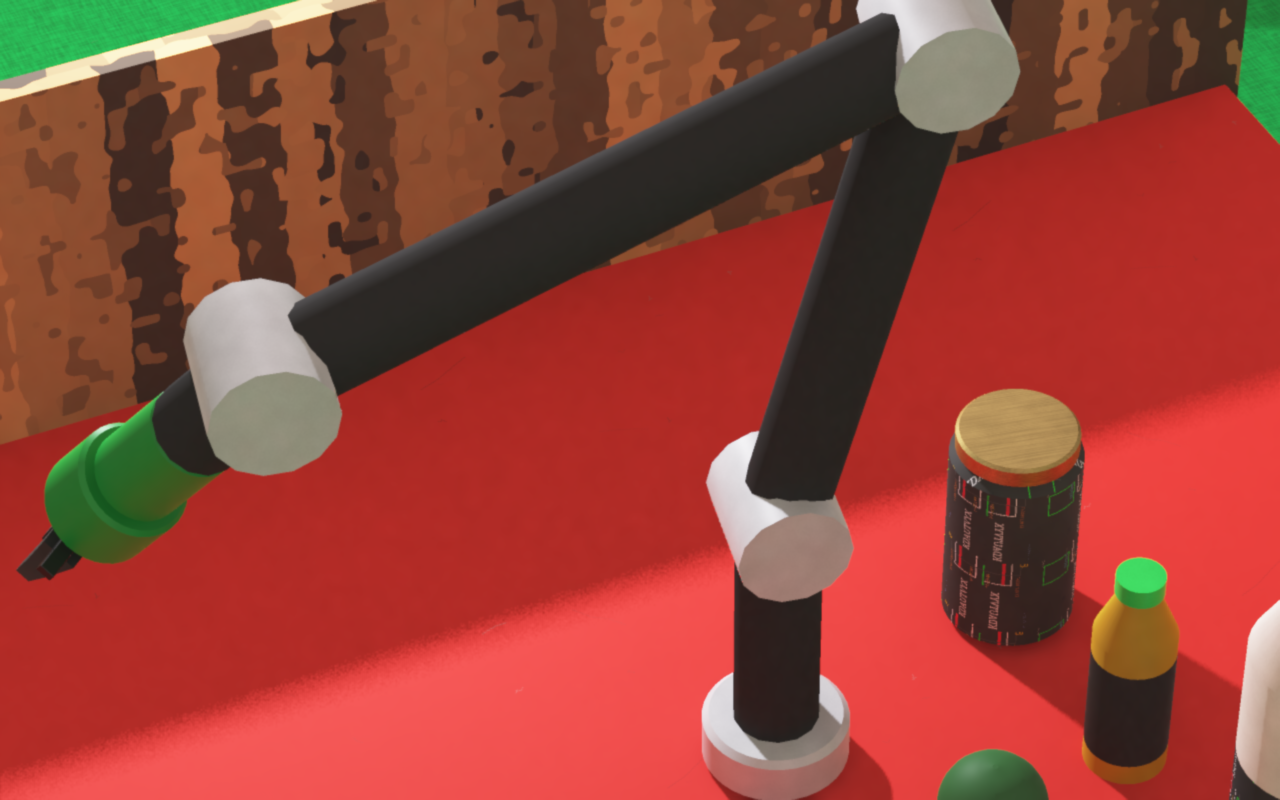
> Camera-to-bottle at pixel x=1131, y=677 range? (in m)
2.54 meters.
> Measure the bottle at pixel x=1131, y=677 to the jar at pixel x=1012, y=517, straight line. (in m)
0.13 meters.
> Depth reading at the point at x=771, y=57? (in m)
2.91 meters.
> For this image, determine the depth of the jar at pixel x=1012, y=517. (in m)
2.60 meters.
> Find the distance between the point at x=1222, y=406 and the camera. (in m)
2.85 meters.
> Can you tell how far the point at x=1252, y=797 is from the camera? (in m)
2.39 meters.
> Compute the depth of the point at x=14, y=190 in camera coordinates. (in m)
2.71 meters.
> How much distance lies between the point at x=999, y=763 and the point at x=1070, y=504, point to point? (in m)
0.19 meters.
